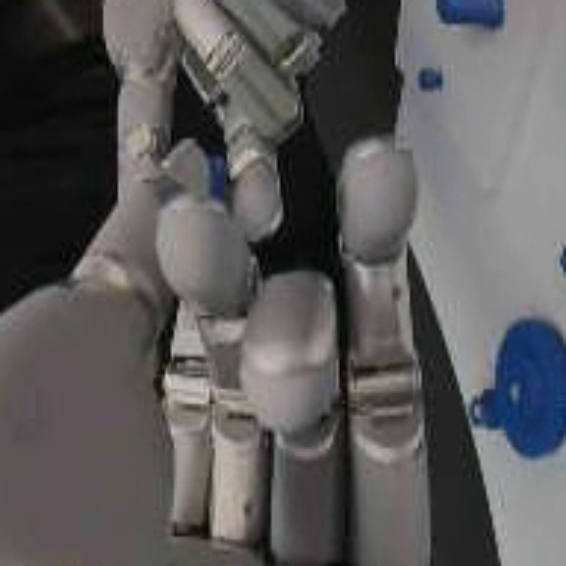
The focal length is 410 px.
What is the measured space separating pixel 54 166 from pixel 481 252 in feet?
3.294

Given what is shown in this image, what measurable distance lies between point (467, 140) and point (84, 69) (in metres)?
1.011

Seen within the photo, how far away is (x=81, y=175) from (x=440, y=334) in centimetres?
87.9

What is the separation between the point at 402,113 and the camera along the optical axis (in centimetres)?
37.6

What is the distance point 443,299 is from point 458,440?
98mm

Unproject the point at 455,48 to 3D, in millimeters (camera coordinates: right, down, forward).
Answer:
(125, -123, 252)

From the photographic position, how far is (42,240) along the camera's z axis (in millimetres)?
797

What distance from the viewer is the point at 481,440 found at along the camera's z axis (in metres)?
0.283

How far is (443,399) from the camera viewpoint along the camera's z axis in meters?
0.371

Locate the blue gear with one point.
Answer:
[529, 384]

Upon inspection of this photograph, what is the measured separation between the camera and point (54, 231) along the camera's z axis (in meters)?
0.814

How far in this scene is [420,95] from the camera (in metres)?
0.325

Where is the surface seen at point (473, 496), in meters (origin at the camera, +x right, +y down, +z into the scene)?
(0.164, 0.132, 0.301)

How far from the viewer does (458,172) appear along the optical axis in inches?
11.43

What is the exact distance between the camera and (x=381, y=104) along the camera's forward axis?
455 mm
